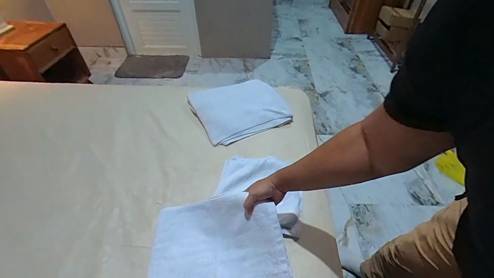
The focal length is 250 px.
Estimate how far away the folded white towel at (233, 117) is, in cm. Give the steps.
Opposite edges: (200, 122), (278, 94)
True size ~ 32.8 cm
Size in the image = sqrt((278 - 200)**2 + (122 - 94)**2) = 83 px
Distance from the camera = focal length * true size / size in the image = 250 * 32.8 / 83 = 98.8 cm
